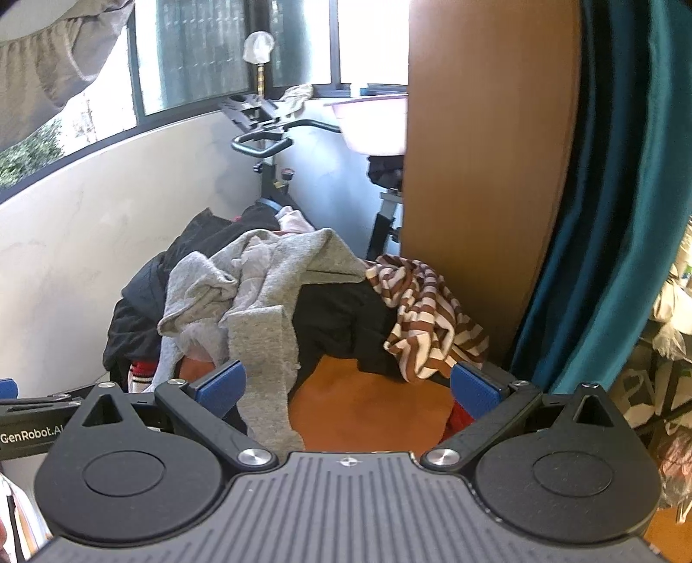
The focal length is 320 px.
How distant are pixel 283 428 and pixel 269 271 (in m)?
0.229

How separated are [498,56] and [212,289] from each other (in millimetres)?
552

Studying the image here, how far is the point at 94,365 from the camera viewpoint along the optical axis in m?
1.174

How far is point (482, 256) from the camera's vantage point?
561 mm

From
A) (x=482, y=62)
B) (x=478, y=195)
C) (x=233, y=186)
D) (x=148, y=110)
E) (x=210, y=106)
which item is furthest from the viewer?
(x=233, y=186)

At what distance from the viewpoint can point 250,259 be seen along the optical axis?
0.469 meters

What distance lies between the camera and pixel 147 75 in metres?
1.012

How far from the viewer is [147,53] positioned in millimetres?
951

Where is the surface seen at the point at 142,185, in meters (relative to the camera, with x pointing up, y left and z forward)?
(0.475, 0.937, 1.180)

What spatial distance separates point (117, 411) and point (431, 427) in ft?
1.627

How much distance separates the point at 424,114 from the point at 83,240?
1362mm

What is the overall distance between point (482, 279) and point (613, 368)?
0.308 metres

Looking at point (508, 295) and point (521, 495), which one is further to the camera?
point (508, 295)

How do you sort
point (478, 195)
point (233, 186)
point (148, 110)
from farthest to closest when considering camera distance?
point (233, 186) > point (148, 110) > point (478, 195)

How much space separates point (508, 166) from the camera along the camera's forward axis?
0.435m

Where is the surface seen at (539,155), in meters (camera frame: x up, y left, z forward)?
(0.204, -0.286, 0.394)

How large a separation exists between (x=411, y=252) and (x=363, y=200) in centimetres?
87.3

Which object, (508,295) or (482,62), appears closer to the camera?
(482,62)

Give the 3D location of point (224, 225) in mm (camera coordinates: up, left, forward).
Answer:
(140, 271, 648)

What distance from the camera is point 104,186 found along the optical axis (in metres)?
1.016

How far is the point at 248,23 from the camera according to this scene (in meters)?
1.175

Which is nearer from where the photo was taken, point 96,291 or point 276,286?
point 276,286

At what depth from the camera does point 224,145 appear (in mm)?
1460
